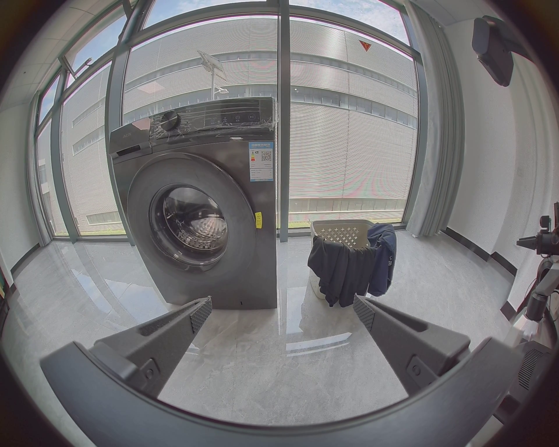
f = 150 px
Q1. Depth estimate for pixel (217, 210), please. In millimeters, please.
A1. 486 millimeters

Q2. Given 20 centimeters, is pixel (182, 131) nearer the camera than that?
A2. no

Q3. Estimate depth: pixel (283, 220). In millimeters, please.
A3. 1188 millimeters

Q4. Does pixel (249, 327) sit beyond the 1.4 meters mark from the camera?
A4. no

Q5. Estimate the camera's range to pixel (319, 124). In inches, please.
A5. 41.5 inches

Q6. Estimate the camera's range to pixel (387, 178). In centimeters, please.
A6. 130.8 centimeters

